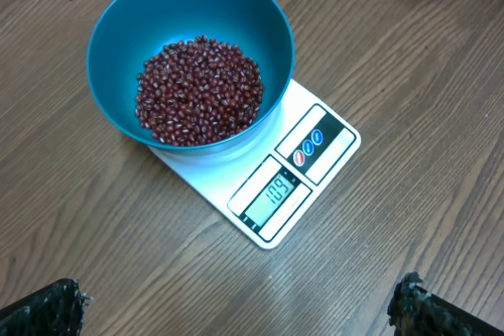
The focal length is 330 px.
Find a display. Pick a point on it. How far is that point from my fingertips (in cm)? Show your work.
Where the fingertips would meet: at (237, 298), depth ~ 9.5 cm
Display: at (278, 188), depth ~ 31.6 cm
Forward = object depth - fingertip depth = 31.6 - 9.5 = 22.1 cm
Right of the fingertips ~ 3.7 cm
Down from the fingertips ~ -2.9 cm
Distance = sqrt(forward**2 + right**2 + down**2) = sqrt(22.1**2 + 3.7**2 + (-2.9)**2) = 22.6 cm
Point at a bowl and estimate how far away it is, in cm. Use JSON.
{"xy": [140, 25], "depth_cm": 30.2}
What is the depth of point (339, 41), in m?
0.375
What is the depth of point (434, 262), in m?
0.311
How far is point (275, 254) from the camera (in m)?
0.317
